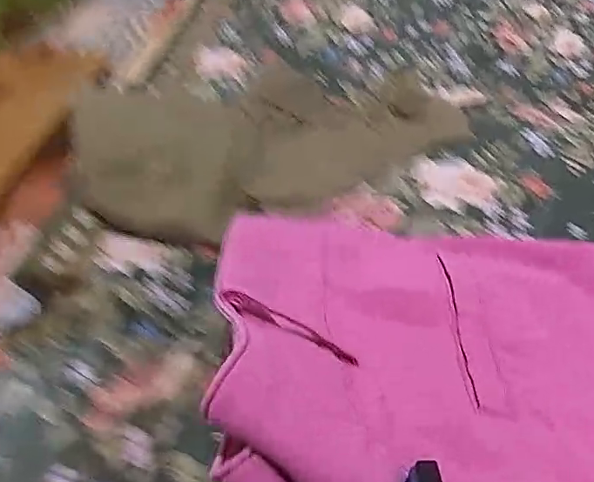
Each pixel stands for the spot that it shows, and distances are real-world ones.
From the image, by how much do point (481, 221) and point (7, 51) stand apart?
925 millimetres

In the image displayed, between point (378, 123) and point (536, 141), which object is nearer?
point (536, 141)

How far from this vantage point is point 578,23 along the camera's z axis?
1.913ft

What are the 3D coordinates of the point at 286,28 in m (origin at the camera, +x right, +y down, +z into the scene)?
(-0.017, -0.255, 0.603)

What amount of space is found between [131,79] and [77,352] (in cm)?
36.3

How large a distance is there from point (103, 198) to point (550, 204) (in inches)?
12.36

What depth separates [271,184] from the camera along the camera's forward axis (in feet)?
1.40

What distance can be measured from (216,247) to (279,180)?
0.08 meters

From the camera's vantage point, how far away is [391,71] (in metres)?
0.58

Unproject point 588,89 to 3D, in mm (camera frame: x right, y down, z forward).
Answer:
(291, -171, 480)

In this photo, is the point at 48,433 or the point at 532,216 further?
the point at 532,216

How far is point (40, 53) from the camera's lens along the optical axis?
2.608 feet

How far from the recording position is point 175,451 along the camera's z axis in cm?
18.0

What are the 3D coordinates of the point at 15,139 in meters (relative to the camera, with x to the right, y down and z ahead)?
(-0.325, -0.130, 0.552)

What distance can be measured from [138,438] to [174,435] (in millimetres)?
28

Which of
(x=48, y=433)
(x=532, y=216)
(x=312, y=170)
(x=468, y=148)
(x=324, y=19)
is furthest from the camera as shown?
(x=324, y=19)

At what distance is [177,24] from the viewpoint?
2.105 feet

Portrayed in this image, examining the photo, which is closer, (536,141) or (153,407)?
(153,407)

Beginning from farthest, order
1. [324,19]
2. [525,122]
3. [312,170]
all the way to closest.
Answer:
[324,19] → [312,170] → [525,122]

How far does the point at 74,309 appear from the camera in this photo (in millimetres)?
332

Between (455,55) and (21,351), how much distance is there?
0.54 m

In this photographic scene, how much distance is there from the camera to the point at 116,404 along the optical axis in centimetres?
28.5

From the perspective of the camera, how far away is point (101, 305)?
333 mm
